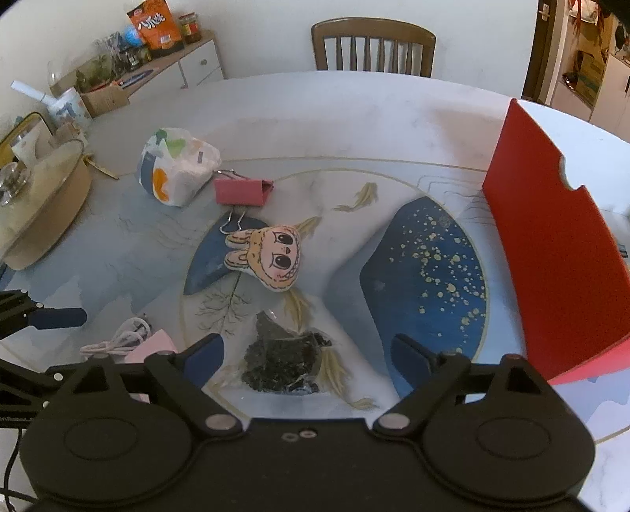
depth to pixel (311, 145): 327 millimetres
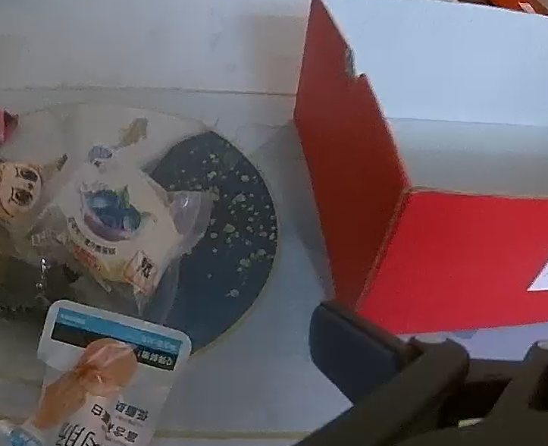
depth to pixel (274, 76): 495 millimetres
